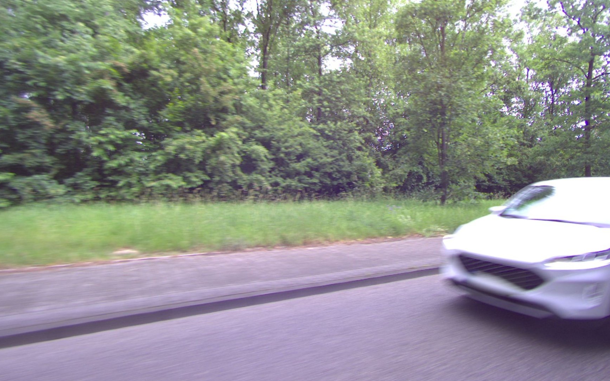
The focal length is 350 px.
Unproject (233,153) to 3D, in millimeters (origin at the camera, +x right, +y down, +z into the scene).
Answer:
(-3220, -1623, 15750)

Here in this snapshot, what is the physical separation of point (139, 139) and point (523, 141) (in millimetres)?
33519

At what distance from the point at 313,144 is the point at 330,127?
7.86ft

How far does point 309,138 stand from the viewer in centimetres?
1875

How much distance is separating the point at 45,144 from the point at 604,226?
50.6ft

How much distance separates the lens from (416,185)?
24.1 m

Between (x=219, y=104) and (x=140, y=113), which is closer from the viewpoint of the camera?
(x=140, y=113)

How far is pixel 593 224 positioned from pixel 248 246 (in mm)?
5943

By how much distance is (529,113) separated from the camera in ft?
113

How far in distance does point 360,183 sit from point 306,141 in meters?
4.19

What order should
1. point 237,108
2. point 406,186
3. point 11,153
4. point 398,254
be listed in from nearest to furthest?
point 398,254 < point 11,153 < point 237,108 < point 406,186

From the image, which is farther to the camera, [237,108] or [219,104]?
[237,108]

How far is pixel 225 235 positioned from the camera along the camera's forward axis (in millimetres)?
7611

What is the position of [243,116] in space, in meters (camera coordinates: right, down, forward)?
(-2.71, -3.14, 15.39)

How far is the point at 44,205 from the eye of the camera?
11.5m

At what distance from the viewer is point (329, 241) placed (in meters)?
8.49

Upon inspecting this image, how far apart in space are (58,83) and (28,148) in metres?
2.37

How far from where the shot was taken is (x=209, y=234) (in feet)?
26.2

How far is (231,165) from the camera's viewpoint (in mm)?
14483

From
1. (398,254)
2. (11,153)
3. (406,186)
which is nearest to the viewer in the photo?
(398,254)

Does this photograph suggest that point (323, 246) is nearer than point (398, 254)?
No

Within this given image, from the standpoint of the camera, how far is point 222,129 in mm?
15514

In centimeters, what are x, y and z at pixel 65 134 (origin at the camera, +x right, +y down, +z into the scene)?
(-855, -191, 1257)
